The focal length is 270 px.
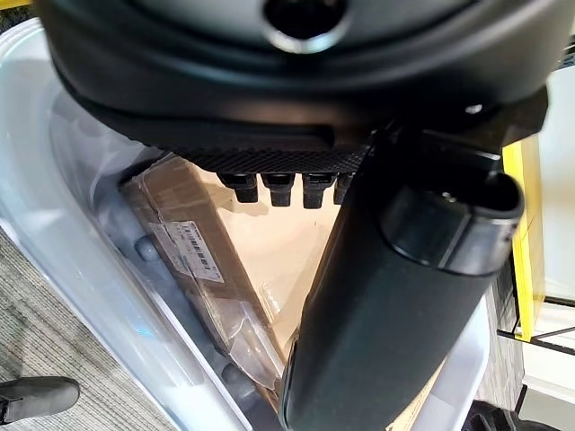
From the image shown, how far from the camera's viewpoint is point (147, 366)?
5.63 inches

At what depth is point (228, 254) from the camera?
24.3 cm

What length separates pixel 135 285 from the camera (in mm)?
142

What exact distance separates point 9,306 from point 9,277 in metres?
0.05

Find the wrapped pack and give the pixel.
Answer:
[207, 260]

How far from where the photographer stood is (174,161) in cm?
21.3

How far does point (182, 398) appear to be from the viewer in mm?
155

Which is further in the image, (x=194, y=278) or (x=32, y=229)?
(x=194, y=278)

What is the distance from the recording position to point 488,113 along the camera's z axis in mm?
52

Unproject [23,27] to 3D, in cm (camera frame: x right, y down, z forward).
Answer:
(-10.3, -7.4, 9.6)

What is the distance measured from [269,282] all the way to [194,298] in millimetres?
141

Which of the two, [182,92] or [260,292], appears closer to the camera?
[182,92]

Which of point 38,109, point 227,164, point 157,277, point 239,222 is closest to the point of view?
point 227,164

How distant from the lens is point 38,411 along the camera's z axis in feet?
1.43

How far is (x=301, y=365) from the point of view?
0.07 m

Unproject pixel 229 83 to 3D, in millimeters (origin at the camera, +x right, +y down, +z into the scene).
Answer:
(-12, -25, 47)

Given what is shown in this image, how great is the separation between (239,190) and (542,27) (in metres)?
0.14
